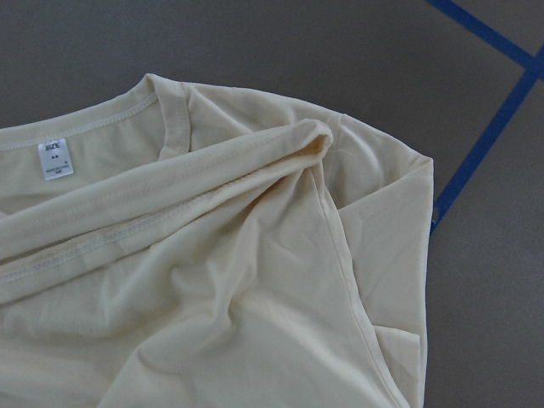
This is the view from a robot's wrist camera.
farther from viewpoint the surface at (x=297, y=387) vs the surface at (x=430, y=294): the surface at (x=430, y=294)
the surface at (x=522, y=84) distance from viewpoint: 27.0 centimetres
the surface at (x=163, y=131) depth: 26.5 centimetres
